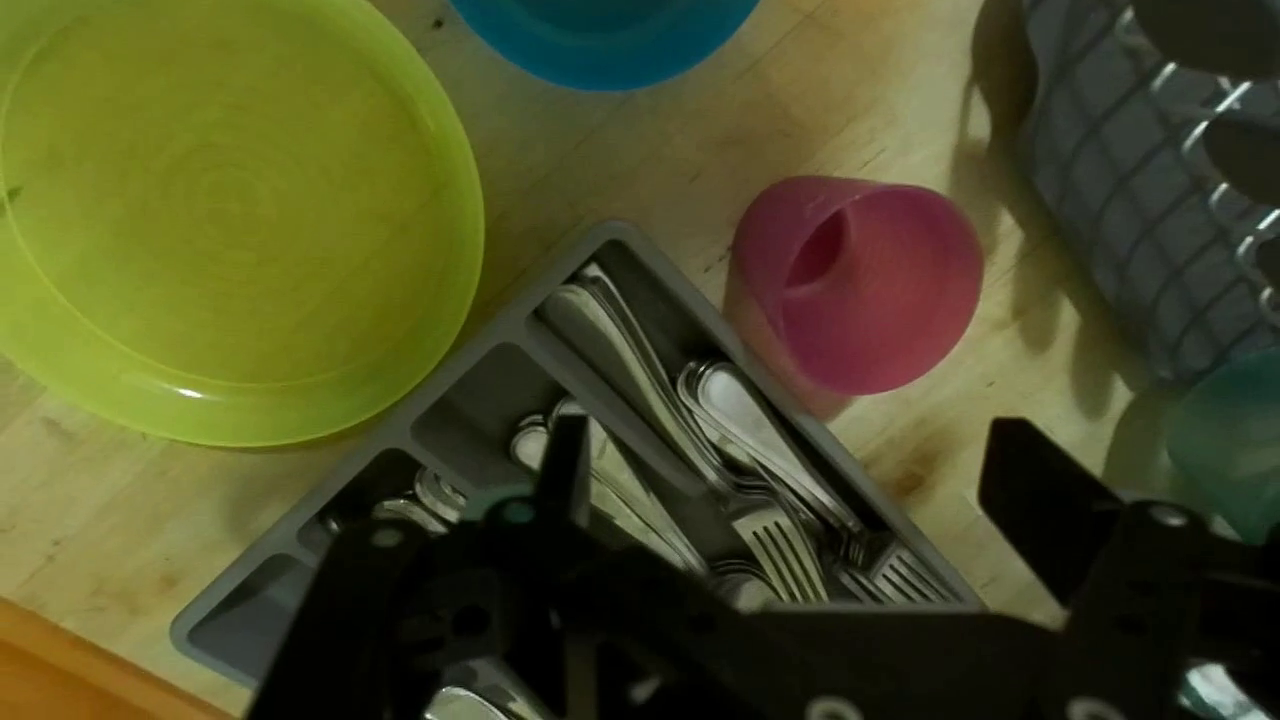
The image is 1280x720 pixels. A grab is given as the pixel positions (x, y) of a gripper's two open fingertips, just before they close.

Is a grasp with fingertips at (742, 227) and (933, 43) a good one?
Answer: No

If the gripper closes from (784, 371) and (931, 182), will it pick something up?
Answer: Yes

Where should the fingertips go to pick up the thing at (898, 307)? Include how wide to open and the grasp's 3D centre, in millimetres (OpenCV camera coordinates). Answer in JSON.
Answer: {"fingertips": [[780, 370], [921, 170]], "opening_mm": 90, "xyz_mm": [77, -34, 279]}

